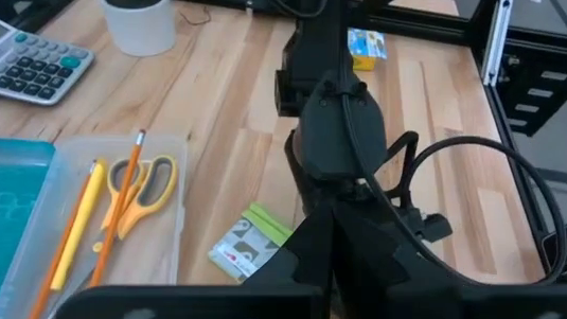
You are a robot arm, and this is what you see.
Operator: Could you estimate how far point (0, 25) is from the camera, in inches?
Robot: Roughly 19.7 inches.
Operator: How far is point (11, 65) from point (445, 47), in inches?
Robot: Roughly 27.5 inches.
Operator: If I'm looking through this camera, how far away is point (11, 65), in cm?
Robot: Roughly 47.0 centimeters.
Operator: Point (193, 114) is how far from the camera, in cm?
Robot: Roughly 46.9 centimeters.
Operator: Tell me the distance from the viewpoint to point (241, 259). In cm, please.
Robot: Roughly 34.0 centimeters.
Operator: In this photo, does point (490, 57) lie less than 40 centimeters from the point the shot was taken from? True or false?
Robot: False.
